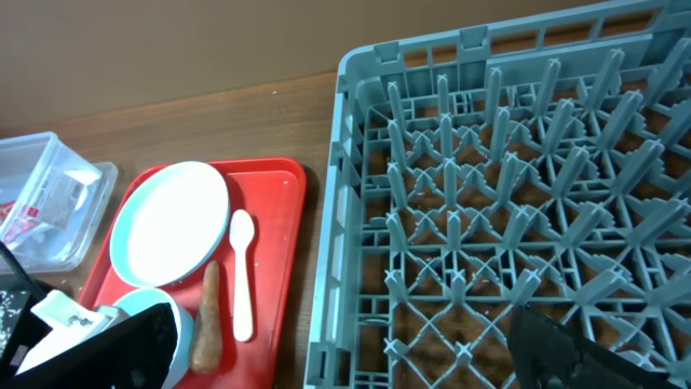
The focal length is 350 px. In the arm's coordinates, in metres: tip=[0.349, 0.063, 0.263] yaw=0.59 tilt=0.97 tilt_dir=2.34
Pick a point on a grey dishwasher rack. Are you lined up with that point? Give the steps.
Grey dishwasher rack: pixel (518, 195)
Going straight down, the gripper lands at: (416, 372)
Gap right in the picture: about 0.124 m
Gap up in the picture: about 0.169 m
Picture right, in the arm's axes = (cos(yaw), sin(yaw)) = (cos(0.59), sin(0.59)) = (0.831, 0.556)
Picture up, in the arm's axes = (-sin(yaw), cos(yaw)) = (-0.556, 0.831)
Move = gap right * picture right + gap up * picture up = 0.124 * (0.831, 0.556) + 0.169 * (-0.556, 0.831) = (0.009, 0.209) m
Target = tip + move = (0.349, 0.063) + (0.009, 0.209) = (0.358, 0.272) m
Length of the move = sqrt(0.009^2 + 0.209^2) = 0.209 m
Lined up (within 0.02 m)? 0.209 >= 0.02, so no
